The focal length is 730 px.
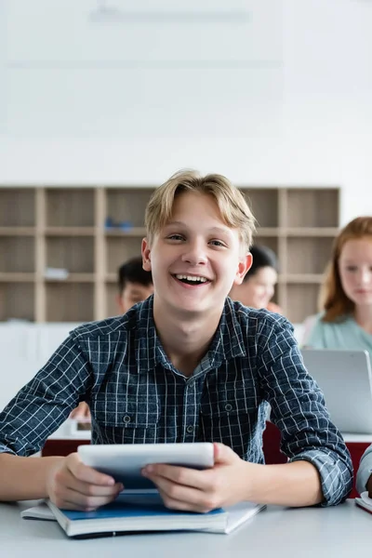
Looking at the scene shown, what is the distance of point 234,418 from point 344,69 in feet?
17.6

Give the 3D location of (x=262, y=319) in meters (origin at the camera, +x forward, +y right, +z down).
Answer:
(1.47, 0.15, 0.08)

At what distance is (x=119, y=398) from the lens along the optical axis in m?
1.42

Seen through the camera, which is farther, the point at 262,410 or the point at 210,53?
the point at 210,53

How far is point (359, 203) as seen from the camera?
246 inches

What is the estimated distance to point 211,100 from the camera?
6004mm

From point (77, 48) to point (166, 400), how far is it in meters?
4.77

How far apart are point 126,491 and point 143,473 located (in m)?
0.17

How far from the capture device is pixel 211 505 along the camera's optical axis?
1007 millimetres

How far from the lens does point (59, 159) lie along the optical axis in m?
6.22

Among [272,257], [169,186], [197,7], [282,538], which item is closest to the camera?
[282,538]

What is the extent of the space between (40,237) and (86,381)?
4.93 m

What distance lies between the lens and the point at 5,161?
6238mm

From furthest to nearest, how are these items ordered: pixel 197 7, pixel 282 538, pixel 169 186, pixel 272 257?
pixel 197 7 > pixel 272 257 > pixel 169 186 > pixel 282 538

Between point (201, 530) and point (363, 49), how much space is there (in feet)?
19.1

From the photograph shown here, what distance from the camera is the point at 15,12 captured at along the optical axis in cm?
556

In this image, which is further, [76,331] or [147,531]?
[76,331]

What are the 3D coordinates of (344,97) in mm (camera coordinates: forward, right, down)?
(6262, 1360, -1560)

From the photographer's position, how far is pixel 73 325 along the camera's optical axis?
6.07 m

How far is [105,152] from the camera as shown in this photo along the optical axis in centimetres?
621

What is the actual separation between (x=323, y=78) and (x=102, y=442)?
17.5 ft

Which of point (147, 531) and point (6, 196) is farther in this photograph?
point (6, 196)

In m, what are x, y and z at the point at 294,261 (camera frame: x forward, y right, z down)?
(6.26, 0.93, -0.15)
